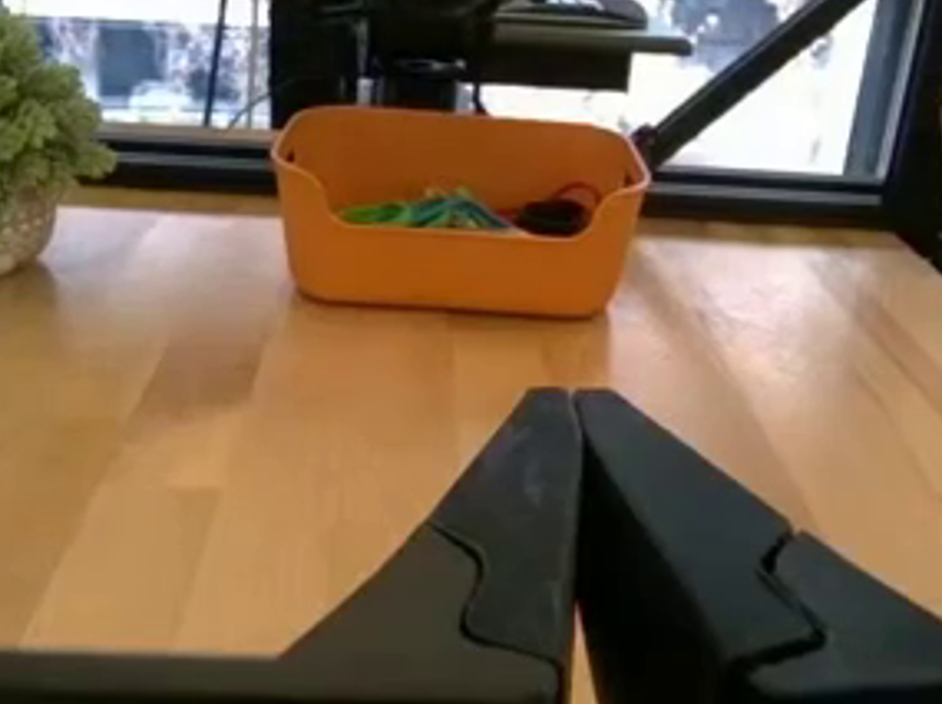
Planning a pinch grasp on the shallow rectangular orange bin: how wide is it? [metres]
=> approx. 0.19 m
